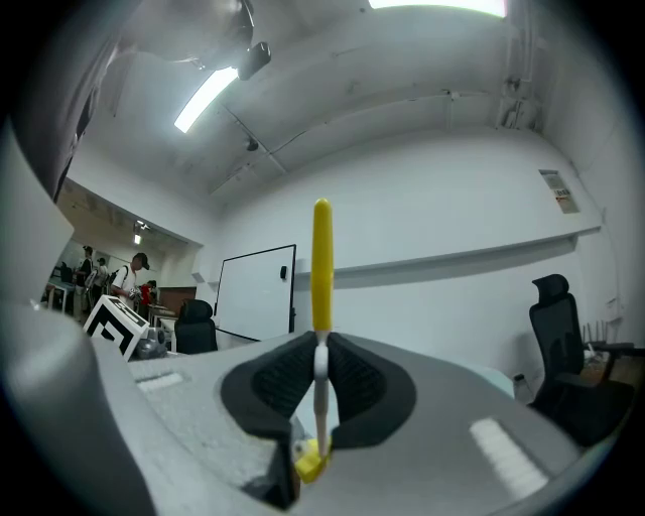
Q1. Estimate the true distance between pixel (329, 199) and pixel (265, 259).
A1. 1.07 metres.

Q2. Kindly provide the distance between pixel (261, 142) and pixel (268, 272).
A2. 2.07 metres.

Q3. Estimate depth: pixel (265, 259).
A3. 1.73 metres.

Q4. Say the depth of pixel (315, 126).
A4. 1.62 metres.

